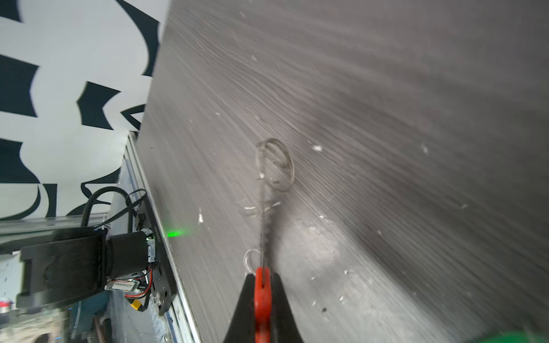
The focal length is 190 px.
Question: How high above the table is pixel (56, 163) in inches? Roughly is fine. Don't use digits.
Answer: five inches

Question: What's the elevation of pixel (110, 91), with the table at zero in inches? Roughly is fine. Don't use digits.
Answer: two inches

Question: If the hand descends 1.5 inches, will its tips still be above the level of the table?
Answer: yes

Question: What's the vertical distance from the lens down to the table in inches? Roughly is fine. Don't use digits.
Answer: five inches

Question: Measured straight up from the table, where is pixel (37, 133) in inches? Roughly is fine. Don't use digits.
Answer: six inches

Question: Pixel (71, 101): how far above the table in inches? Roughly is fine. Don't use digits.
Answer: four inches

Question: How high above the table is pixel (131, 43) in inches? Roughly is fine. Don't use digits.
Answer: one inch

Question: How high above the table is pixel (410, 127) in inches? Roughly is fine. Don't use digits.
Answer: zero inches

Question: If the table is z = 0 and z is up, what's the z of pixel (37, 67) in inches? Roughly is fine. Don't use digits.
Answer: six inches

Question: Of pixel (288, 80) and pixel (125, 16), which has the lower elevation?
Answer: pixel (288, 80)

